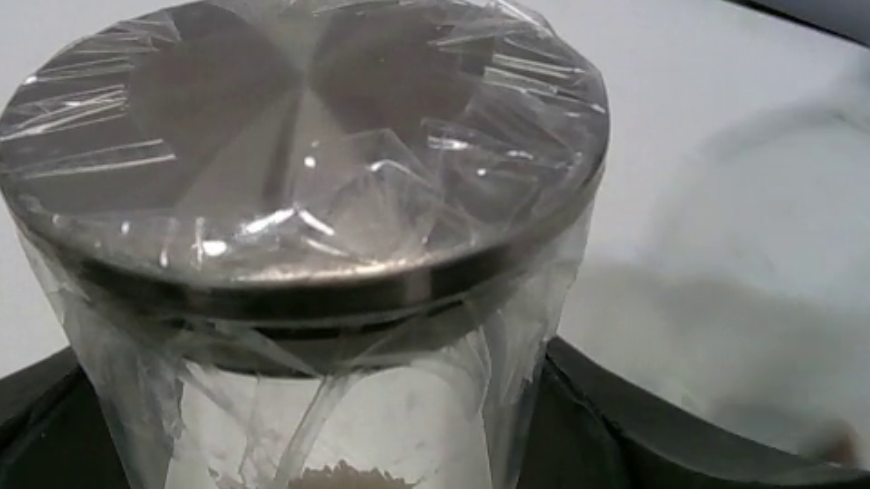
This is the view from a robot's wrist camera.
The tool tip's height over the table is 18 centimetres.
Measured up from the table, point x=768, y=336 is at 0 centimetres.
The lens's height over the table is 31 centimetres.
